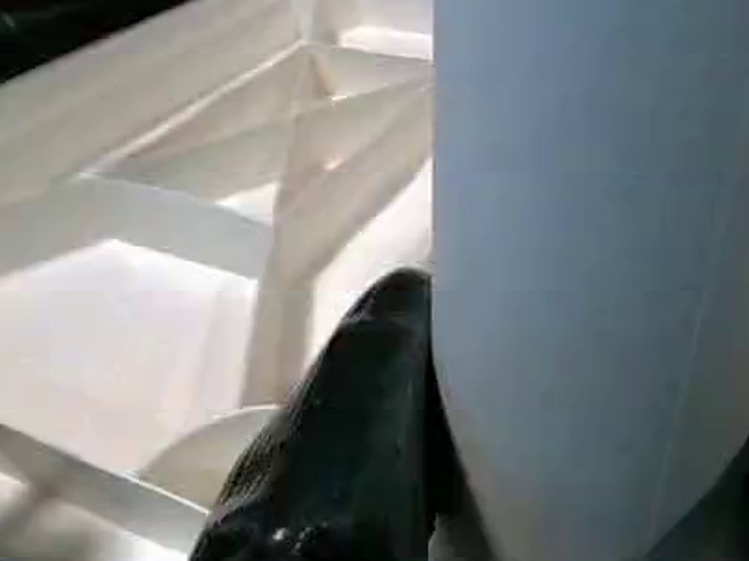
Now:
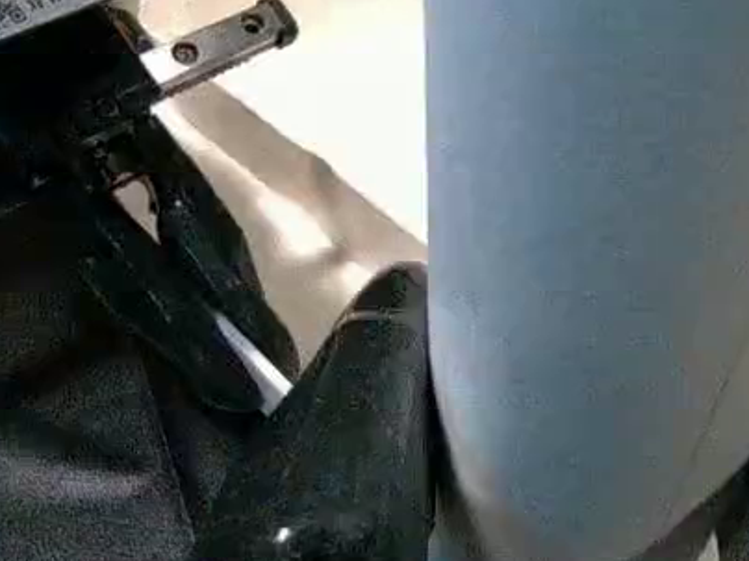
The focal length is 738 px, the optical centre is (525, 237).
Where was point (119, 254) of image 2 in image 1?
out of view
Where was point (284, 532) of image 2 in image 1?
on the gripper
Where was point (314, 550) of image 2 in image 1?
on the gripper
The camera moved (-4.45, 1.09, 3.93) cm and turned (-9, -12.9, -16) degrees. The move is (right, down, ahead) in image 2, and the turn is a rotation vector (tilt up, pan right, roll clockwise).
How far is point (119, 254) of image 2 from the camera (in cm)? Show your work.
Match in image 1: out of view, so can't triangulate
Depth: about 18.7 cm
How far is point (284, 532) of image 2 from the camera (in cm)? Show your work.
Match in image 1: it moves with the camera, so can't triangulate
Depth: about 5.1 cm
